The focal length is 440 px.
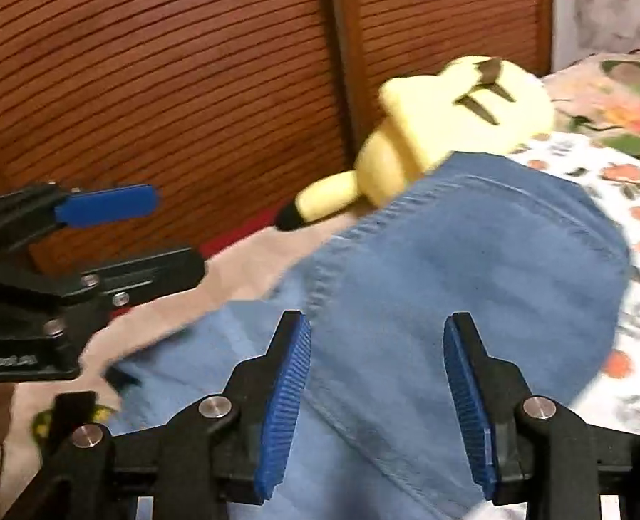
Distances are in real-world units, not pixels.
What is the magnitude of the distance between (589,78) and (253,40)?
884 millimetres

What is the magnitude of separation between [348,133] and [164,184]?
389 millimetres

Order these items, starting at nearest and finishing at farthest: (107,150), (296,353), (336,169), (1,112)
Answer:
(296,353), (1,112), (107,150), (336,169)

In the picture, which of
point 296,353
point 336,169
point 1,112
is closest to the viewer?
point 296,353

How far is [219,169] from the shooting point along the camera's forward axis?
2.565 feet

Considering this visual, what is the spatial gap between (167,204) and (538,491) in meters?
0.773

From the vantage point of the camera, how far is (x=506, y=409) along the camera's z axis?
0.269ft

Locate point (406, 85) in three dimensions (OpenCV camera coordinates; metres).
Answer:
(0.125, -0.259, 0.615)

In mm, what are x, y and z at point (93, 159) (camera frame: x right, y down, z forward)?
(-370, -150, 637)

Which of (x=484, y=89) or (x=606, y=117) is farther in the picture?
(x=606, y=117)

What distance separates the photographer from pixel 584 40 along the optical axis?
172.2cm

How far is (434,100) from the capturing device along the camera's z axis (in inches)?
24.22

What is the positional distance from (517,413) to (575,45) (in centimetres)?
239.2

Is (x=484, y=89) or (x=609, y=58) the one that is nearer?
(x=484, y=89)

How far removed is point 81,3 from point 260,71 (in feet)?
1.112

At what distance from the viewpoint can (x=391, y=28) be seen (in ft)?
2.567

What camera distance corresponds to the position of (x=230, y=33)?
0.656m

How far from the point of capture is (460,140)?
23.51 inches

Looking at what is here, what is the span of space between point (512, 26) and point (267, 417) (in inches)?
47.10

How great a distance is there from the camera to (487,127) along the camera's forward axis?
2.153ft

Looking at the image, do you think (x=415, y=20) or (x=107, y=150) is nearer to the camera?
(x=107, y=150)

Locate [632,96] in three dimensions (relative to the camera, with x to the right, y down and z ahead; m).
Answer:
(0.794, -0.407, 0.875)

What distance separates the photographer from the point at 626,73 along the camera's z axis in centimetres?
95.0
